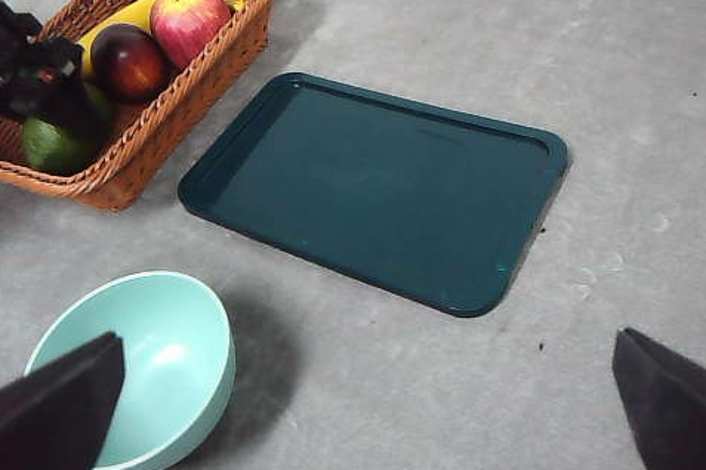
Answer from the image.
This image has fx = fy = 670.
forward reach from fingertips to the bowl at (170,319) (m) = 0.263
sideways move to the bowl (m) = 0.126 left
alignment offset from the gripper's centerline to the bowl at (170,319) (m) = 0.126 left and 0.158 down
